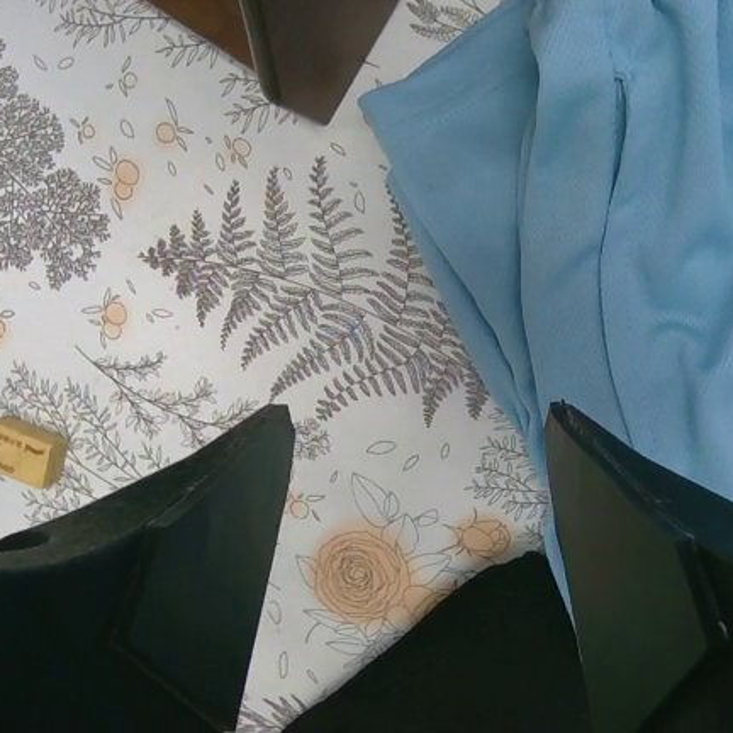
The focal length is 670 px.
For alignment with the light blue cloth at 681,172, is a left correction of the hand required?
No

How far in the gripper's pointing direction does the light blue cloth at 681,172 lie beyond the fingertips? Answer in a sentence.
The approach-axis offset between the TCP and the light blue cloth at 681,172 is 3.5 in.

